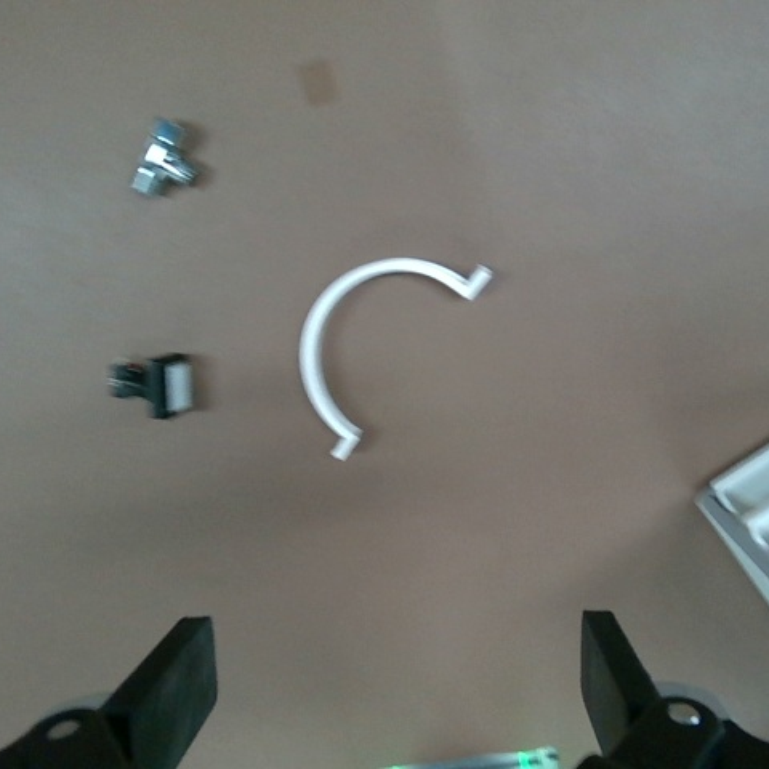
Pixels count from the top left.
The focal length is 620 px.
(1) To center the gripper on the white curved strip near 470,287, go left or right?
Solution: right
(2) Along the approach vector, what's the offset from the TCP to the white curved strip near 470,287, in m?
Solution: roughly 0.331 meters
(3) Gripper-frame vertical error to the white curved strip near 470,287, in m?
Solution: 0.115 meters up
